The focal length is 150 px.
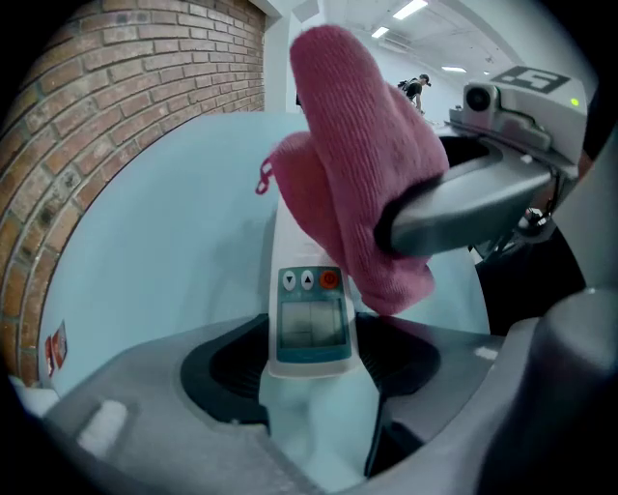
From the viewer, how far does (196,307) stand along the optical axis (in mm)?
92

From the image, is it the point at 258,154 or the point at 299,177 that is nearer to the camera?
the point at 299,177

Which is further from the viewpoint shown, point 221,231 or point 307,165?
point 221,231

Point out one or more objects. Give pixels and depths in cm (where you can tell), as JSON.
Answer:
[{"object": "white remote control", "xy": [309, 314], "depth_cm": 6.6}, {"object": "pink cloth", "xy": [352, 183]}]

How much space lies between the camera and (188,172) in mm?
177

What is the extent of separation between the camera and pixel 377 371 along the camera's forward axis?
5.0cm

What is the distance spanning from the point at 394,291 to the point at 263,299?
9.1 cm

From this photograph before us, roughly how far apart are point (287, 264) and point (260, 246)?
61 mm

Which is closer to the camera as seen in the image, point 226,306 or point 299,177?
point 299,177

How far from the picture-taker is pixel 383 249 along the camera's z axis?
0.065 meters

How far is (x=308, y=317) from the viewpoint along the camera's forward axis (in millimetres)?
65

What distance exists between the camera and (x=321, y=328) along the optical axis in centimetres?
6.3

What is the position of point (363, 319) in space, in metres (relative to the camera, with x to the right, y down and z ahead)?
(0.024, 0.036, 0.061)

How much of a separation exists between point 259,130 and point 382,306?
40.5cm

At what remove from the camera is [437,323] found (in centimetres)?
10.6

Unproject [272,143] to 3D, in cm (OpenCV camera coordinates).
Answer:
(-7.6, -18.9, 24.2)

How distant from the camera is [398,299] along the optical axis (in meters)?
0.078

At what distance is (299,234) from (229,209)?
0.354 ft
